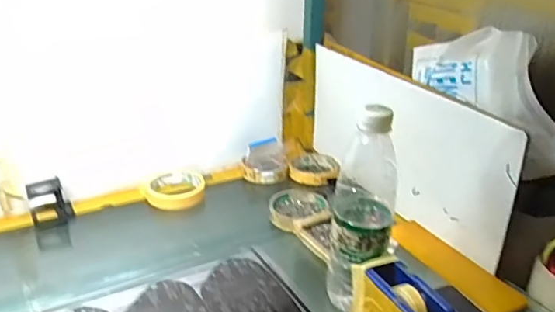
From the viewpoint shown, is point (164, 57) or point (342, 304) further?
point (164, 57)

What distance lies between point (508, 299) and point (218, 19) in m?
0.643

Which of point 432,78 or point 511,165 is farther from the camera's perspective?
point 432,78

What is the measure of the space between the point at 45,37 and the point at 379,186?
63.7cm

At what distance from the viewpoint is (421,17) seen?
0.871m

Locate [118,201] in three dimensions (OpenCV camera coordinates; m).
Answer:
(-0.249, 0.071, 0.764)

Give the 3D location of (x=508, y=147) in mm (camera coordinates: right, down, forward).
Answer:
(254, -10, 537)

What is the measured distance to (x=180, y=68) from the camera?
89.5 centimetres

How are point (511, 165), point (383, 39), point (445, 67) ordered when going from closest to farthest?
point (511, 165), point (445, 67), point (383, 39)

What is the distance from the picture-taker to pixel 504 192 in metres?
0.560

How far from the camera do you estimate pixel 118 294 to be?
558 mm

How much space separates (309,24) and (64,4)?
42.1 cm

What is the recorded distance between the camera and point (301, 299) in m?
0.561

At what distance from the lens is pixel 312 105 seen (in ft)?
2.983

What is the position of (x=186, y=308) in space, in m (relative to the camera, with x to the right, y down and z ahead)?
(-0.100, 0.168, 0.539)

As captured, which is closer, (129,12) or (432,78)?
(432,78)

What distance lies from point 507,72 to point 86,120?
67.3cm

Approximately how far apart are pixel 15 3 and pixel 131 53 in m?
0.195

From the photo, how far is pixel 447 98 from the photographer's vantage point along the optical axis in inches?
24.14

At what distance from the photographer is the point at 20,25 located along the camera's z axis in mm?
805

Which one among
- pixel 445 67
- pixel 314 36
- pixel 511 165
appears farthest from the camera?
pixel 314 36

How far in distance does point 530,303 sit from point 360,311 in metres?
0.222

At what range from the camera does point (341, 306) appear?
548 mm
